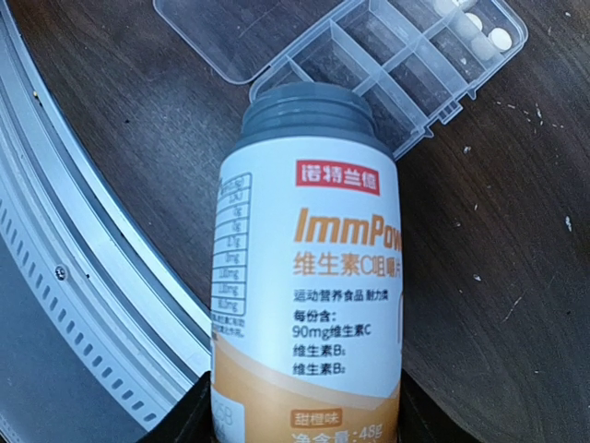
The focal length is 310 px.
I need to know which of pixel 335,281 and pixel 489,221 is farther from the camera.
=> pixel 489,221
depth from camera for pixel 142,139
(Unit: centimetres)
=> 15.4
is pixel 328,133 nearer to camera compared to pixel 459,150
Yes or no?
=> yes
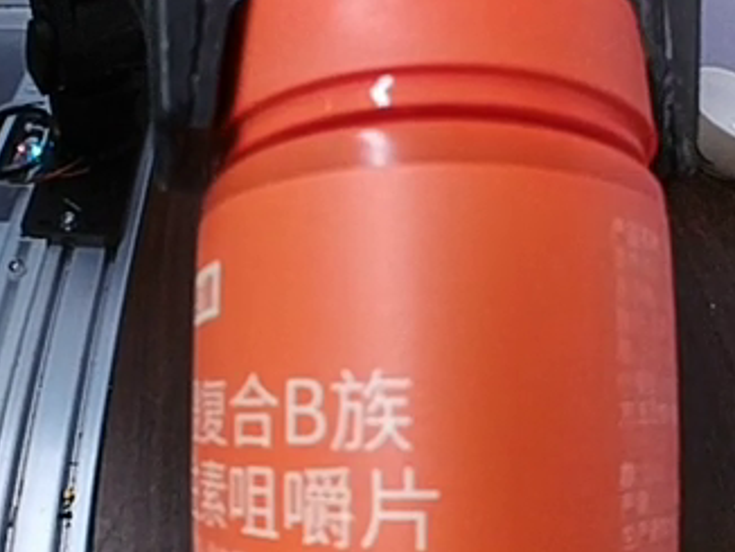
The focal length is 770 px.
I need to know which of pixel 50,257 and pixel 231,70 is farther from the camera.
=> pixel 50,257
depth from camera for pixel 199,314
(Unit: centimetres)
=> 7.3
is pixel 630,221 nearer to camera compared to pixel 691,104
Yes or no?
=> yes
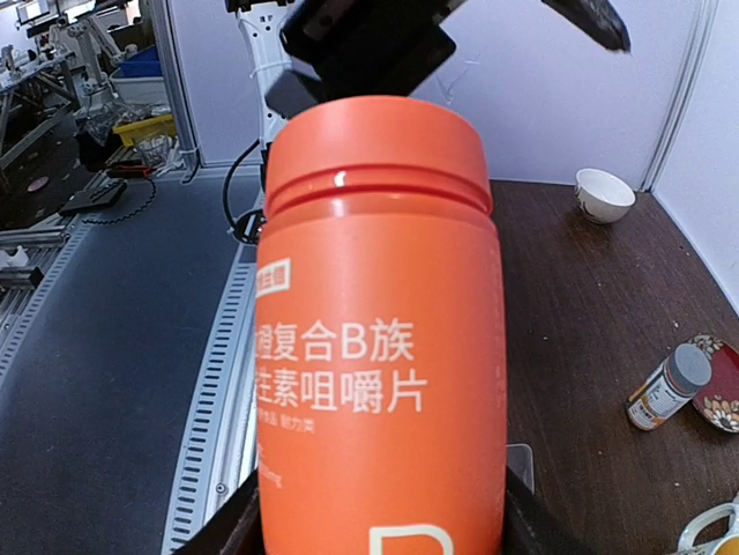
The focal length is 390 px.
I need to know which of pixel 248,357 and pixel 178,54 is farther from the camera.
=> pixel 178,54
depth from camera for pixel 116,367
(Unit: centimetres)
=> 40.9
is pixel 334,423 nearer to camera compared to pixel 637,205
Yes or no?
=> yes
